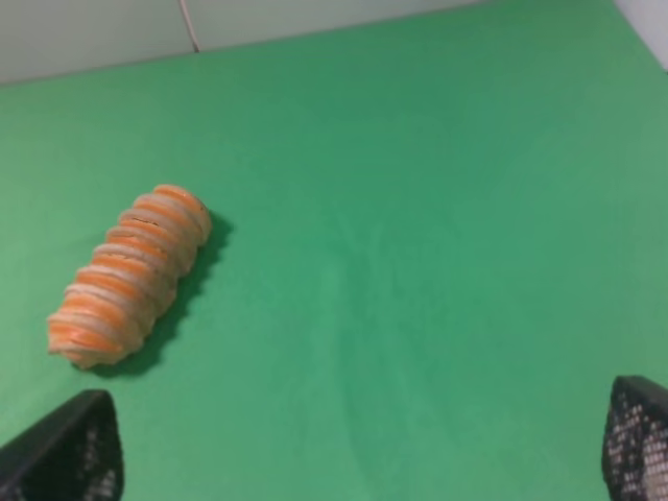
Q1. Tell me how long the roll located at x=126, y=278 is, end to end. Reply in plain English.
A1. Looks like 13.9 centimeters.

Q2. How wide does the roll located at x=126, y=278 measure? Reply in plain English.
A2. About 6.2 centimeters across.

